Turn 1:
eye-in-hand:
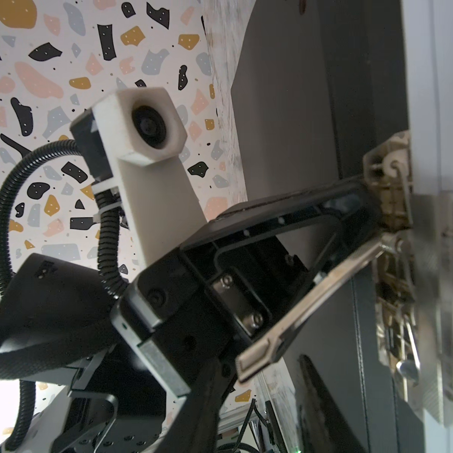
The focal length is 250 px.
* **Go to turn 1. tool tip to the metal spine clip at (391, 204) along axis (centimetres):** 1.6
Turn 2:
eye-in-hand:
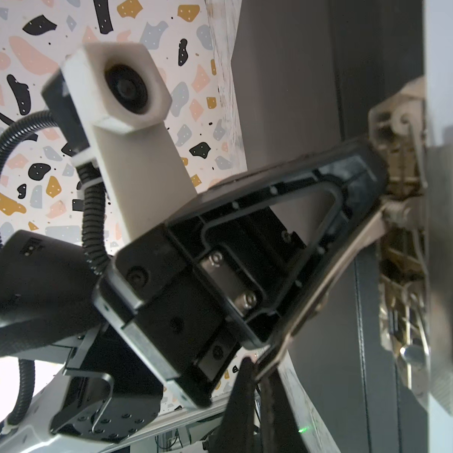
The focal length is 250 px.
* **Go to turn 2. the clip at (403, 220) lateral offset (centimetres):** right: 4.2
